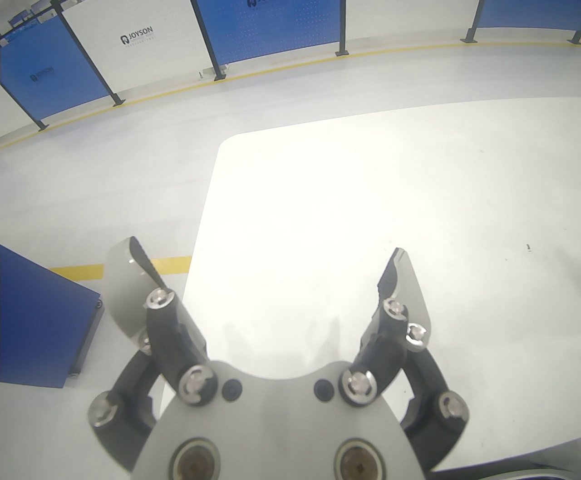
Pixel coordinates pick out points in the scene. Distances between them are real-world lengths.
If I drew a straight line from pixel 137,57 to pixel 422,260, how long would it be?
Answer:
~365.3 cm
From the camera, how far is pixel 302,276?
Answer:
~30.0 cm
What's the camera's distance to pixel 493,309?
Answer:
~23.7 cm
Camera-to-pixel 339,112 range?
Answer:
~175.4 cm
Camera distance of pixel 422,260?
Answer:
~28.5 cm
